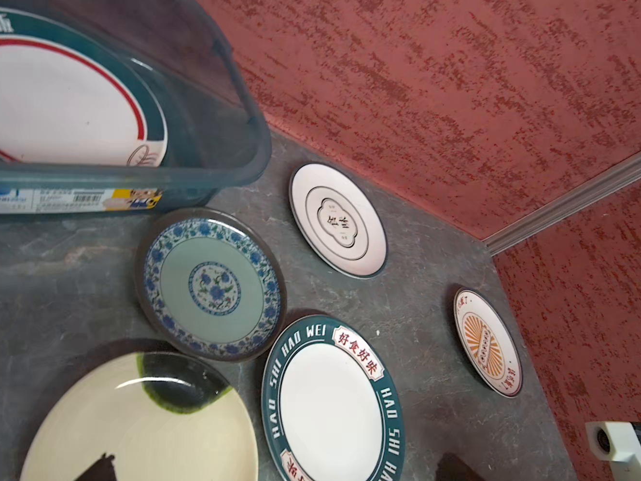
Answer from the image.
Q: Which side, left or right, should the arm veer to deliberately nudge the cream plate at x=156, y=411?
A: Left
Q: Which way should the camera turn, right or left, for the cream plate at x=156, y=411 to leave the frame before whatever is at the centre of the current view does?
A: Right
